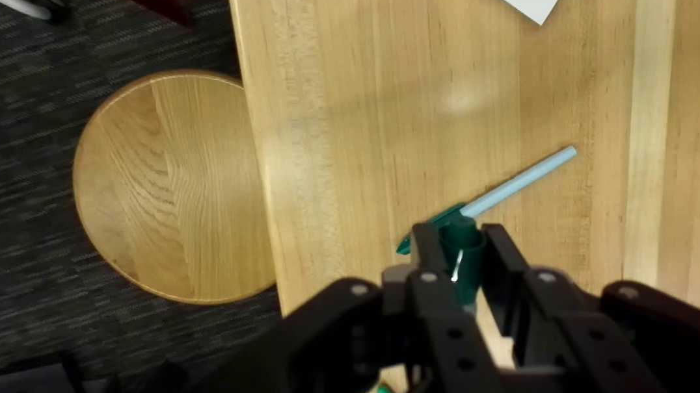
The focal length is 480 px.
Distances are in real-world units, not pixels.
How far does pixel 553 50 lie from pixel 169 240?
577mm

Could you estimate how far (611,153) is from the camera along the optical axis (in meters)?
0.334

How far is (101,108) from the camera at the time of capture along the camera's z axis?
2.142 feet

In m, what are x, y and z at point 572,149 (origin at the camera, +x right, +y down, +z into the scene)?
(0.155, -0.033, 0.326)

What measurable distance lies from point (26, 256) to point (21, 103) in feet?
1.434

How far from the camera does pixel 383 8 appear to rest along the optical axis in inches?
12.28

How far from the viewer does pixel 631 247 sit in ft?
1.151

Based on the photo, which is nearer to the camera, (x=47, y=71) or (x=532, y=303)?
(x=532, y=303)

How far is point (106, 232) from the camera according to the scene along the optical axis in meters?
0.702

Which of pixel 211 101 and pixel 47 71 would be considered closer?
pixel 211 101

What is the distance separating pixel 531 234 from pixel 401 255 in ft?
0.321

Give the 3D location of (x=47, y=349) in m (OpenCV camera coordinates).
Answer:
(-0.916, 0.468, 1.498)

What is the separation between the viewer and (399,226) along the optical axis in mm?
349

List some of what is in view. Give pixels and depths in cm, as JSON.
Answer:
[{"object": "bench", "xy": [375, 69], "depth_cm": 32.1}]

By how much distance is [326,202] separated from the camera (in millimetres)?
345

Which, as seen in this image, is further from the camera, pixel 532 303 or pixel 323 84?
pixel 323 84

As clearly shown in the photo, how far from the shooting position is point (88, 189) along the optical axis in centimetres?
68.4

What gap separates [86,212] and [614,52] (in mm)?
676
